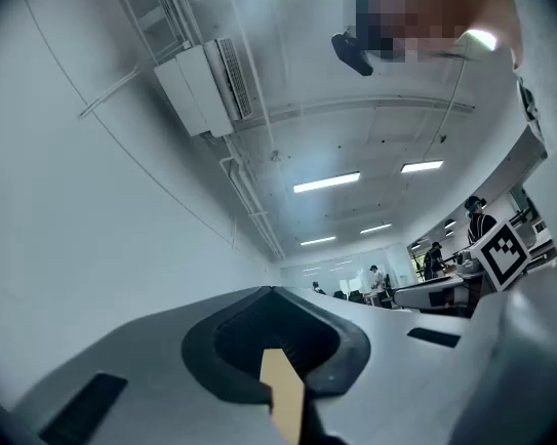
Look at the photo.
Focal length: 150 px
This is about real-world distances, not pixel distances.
The direct distance between point x=181, y=237 and point x=165, y=218 works out to 0.27 m.
Measured from the camera, point x=192, y=288 is 1.44 m away.
Seen from the camera, point x=165, y=218 lies at a depth of 1.26 m.
Taking point x=161, y=242 as the reference, point x=372, y=124 is farther away by 1.22 m.
Between point x=309, y=176 and point x=161, y=242, the distance is 3.27 m.
